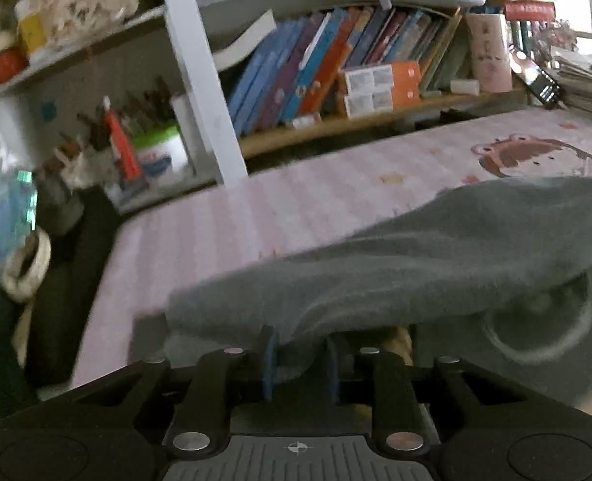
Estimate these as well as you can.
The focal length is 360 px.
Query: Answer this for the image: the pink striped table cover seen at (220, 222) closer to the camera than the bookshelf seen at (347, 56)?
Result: Yes
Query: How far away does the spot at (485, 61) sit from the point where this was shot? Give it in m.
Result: It's 0.575m away.
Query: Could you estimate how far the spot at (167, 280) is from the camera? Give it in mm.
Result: It's roughly 369mm from the lens.
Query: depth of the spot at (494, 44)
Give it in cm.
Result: Estimated at 54.7cm.
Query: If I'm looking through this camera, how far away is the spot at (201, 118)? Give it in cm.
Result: It's roughly 52.2cm from the lens.
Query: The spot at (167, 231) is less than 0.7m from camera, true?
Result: Yes
